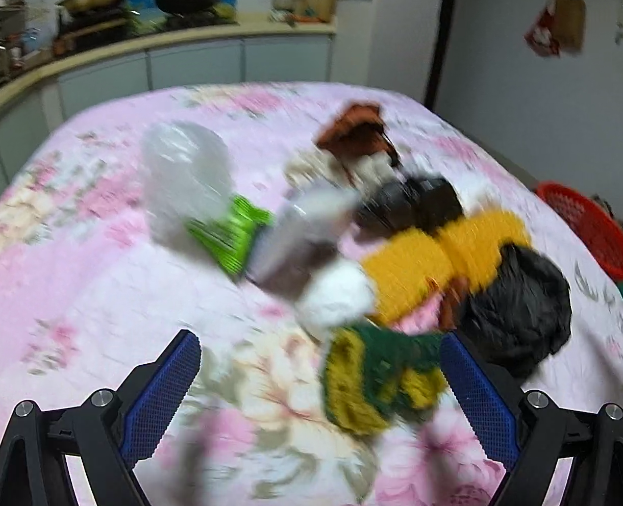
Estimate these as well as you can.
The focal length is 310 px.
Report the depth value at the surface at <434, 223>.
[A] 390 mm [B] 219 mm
[B] 219 mm
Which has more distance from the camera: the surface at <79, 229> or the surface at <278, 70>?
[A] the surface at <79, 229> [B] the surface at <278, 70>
[B] the surface at <278, 70>
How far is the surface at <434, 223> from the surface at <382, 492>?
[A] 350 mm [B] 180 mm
[B] 180 mm
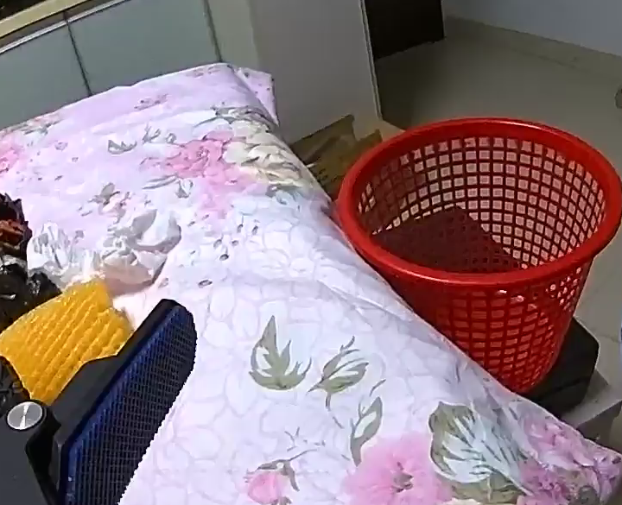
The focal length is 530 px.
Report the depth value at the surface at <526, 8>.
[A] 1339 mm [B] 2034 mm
[B] 2034 mm
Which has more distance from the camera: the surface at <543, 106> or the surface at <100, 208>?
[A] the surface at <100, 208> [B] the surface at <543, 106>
[B] the surface at <543, 106>
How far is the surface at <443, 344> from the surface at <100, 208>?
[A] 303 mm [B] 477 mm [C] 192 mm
[A] 303 mm
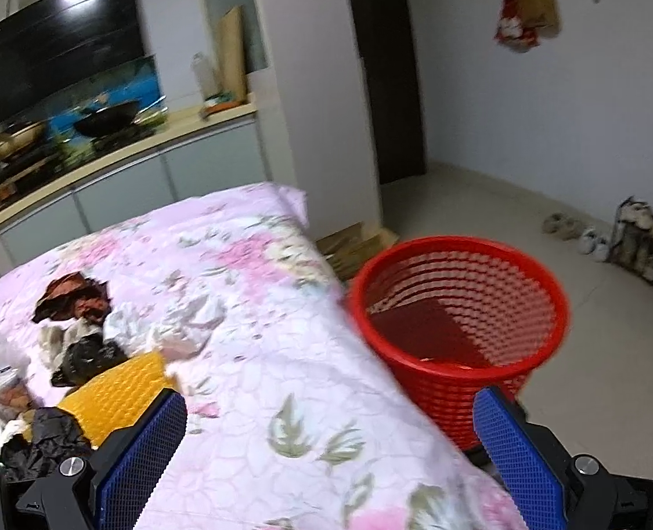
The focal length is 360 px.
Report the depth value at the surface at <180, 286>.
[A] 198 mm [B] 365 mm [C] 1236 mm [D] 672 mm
[B] 365 mm
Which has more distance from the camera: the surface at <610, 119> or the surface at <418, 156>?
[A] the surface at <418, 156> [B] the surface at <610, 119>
[A] the surface at <418, 156>
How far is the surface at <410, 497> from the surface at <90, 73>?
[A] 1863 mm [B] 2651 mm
[A] 1863 mm
